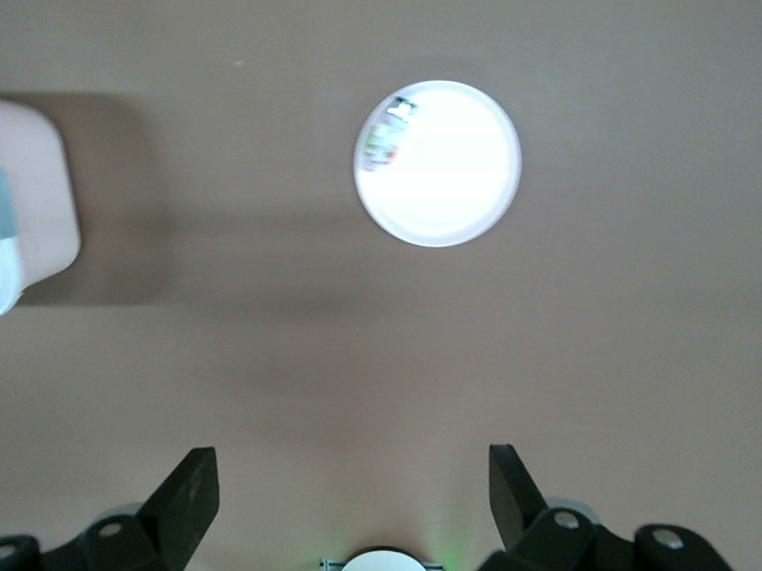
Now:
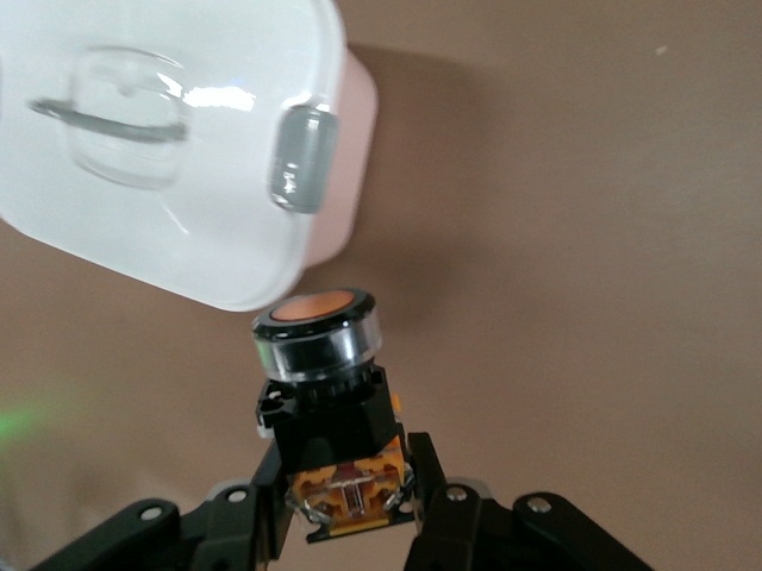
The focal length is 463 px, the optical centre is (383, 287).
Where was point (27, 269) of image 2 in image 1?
out of view
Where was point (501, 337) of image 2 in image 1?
[217, 280]
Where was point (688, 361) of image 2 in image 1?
[330, 258]
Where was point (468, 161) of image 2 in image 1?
[146, 164]
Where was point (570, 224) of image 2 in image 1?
[229, 190]
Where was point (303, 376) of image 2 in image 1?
out of view
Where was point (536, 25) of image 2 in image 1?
[155, 58]
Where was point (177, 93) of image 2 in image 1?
out of view
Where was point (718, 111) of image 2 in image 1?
[286, 97]
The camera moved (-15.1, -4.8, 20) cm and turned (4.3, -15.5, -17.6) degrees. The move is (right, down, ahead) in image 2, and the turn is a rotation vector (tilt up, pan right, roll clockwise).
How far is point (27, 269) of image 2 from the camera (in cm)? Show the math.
In image 1: out of view, so can't triangulate
Estimated depth: about 63.9 cm
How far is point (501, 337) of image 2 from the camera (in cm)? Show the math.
In image 1: (217, 280)
Lens distortion: small
With the camera's turn undone = (217, 280) rotated by (-4.3, 15.5, 17.6) degrees = (351, 285)
Shift in x = 351 - 501 = -150 px
Pixels from centre = 351 - 383 = -32 px
Depth = (focal length * move right - pixels from centre * move ahead) / shift = (463 * (-15.1) - (-32) * 20) / (-150) = (-6991.3 - (-640)) / (-150) = -6351.3 / (-150) = 42.3 cm
